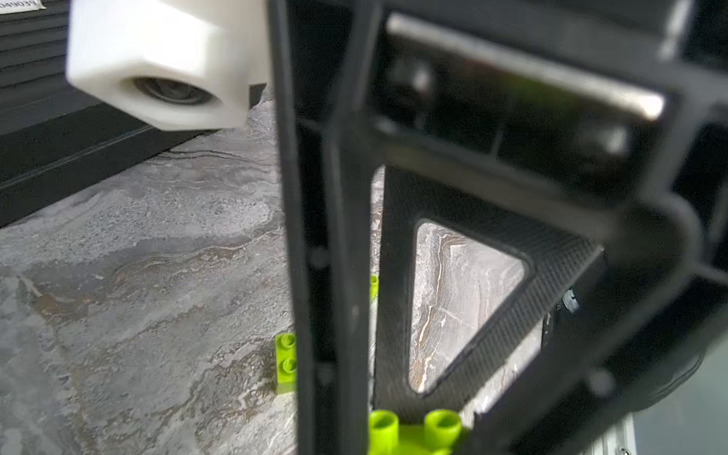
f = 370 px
i need the depth for the spot at pixel (56, 266)
Report lengths in centimeters. Format: JSON

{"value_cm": 27.2}

What's the depth to the spot at pixel (648, 438)? Report lengths in centimeters. Format: JSON

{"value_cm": 28.5}

What's the range from the camera to the spot at pixel (2, 424)? Report lengths in centimeters. Format: JSON

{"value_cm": 21.5}

What is the depth value of the spot at pixel (267, 239)? Report lengths in centimeters. Format: JSON

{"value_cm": 32.5}

Please estimate how far the spot at pixel (56, 266) lies from the spot at pixel (267, 239). Report lengths in centimeters. Format: JSON

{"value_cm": 13.2}

